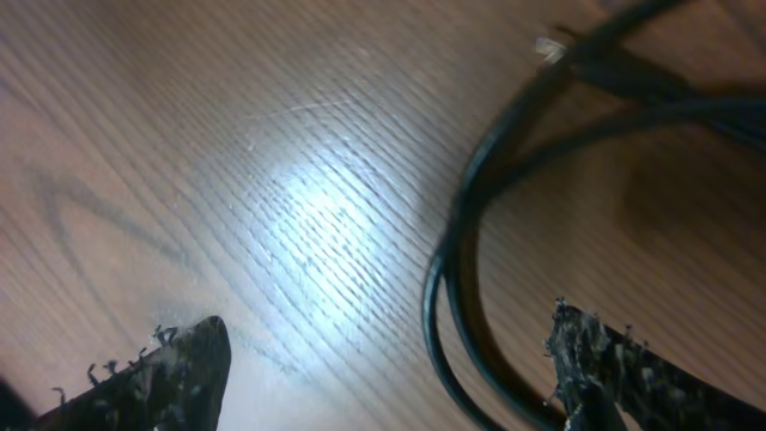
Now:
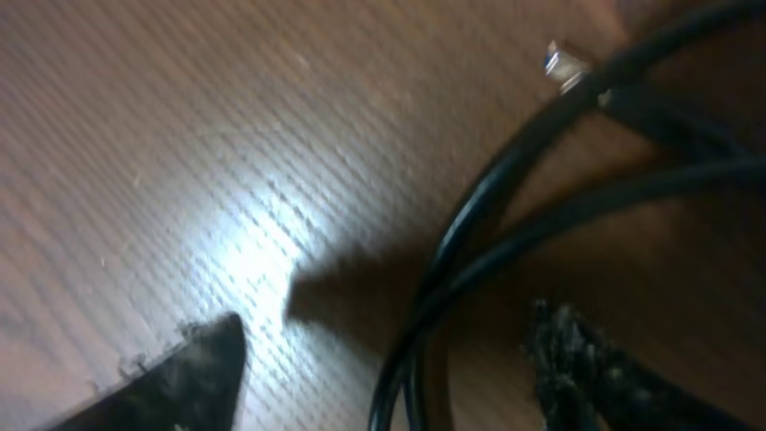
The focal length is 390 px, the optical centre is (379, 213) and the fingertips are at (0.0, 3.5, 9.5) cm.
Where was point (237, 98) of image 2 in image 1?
[318, 82]
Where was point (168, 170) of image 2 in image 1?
[271, 138]
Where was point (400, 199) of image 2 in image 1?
[438, 148]
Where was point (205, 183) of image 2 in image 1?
[298, 146]
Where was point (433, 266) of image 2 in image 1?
[463, 193]
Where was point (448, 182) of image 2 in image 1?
[472, 134]
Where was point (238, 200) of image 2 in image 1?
[323, 156]
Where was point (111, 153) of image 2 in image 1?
[231, 129]
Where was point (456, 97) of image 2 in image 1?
[477, 71]
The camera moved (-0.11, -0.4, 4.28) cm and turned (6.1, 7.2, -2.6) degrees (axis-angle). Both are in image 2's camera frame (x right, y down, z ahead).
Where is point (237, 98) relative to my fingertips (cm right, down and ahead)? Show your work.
Match in image 1: (318, 82)
Lens distortion: small
Without the rotation = (318, 82) rotated by (-6.1, -7.2, 2.6) degrees = (274, 120)
Shift in x = 274 − 237 = 37 px
Pixels from centre = 274 − 379 = -105 px
Depth = (focal length × move right − pixels from centre × move ahead) ÷ shift = (390 × (-0.11) − (-105) × 4.28) ÷ 37 = (-42.9 − (-449.4)) ÷ 37 = 406.5 ÷ 37 = 11.0 cm
Right of the camera = (x − centre x) × depth ÷ focal length = (237 − 379) × 11.0 ÷ 390 = -4.0 cm
Down from the camera = (y − centre y) × depth ÷ focal length = (98 − 213) × 11.0 ÷ 390 = -3.2 cm
Offset = (right, down, depth) − fingertips = (-4.0, -3.2, 11.0) − (0.0, 3.5, 9.5) = (-4.0, -6.7, 1.5) cm
Between the fingers? no
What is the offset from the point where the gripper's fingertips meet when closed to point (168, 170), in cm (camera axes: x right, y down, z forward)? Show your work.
Match in image 1: (271, 138)
Lens distortion: small
Without the rotation = (271, 138) rotated by (-6.1, -7.2, 2.6) degrees = (221, 172)
Shift in x = 221 − 168 = 53 px
Pixels from centre = 221 − 379 = -158 px
Depth = (focal length × move right − pixels from centre × move ahead) ÷ shift = (390 × (-0.11) − (-158) × 4.28) ÷ 53 = (-42.9 − (-676.24)) ÷ 53 = 633.34 ÷ 53 = 11.9 cm
Right of the camera = (x − centre x) × depth ÷ focal length = (168 − 379) × 11.9 ÷ 390 = -6.4 cm
Down from the camera = (y − centre y) × depth ÷ focal length = (170 − 213) × 11.9 ÷ 390 = -1.3 cm
Offset = (right, down, depth) − fingertips = (-6.4, -1.3, 11.9) − (0.0, 3.5, 9.5) = (-6.4, -4.8, 2.4) cm
Between the fingers? no
